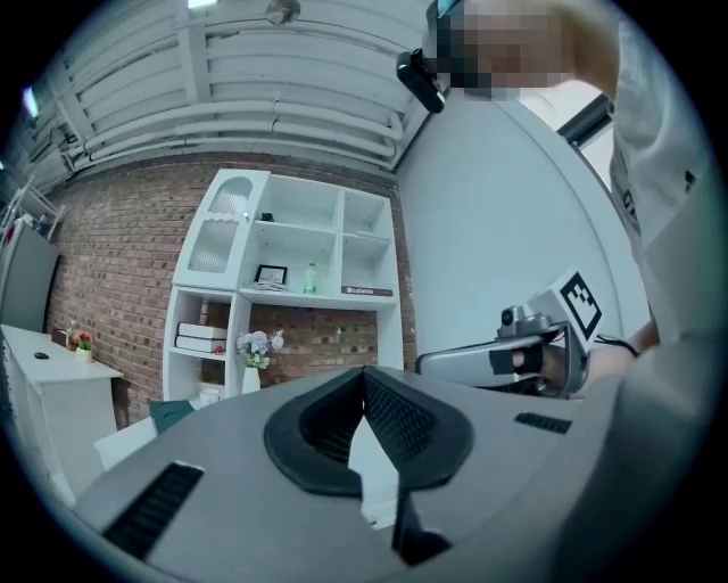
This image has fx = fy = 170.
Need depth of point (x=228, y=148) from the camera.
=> around 1.051 metres
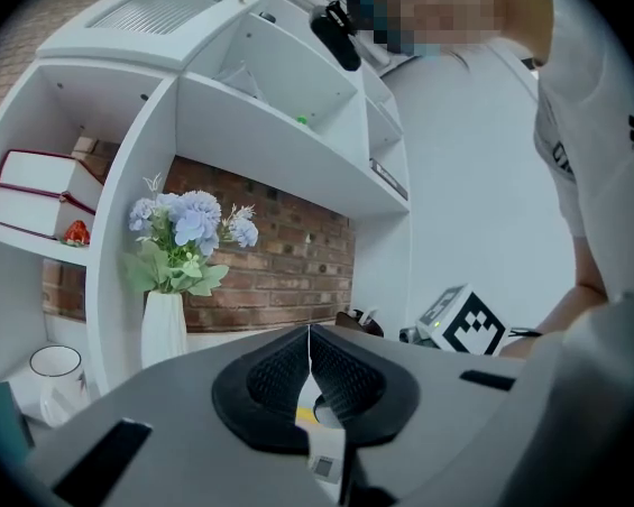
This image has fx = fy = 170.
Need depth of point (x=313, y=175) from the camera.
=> around 0.401 metres
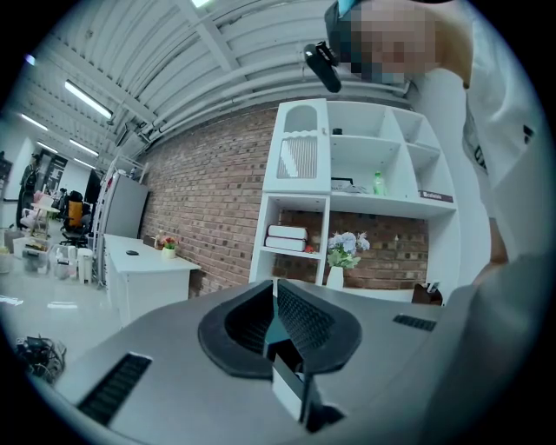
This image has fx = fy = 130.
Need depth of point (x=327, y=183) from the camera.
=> around 0.508 metres
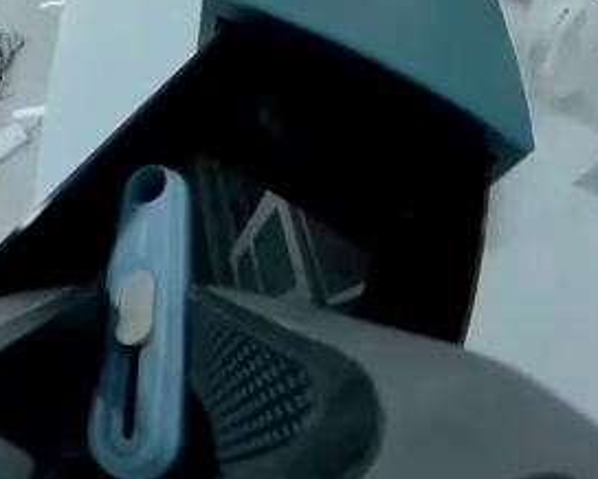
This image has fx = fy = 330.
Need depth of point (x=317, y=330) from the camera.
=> around 0.086 metres
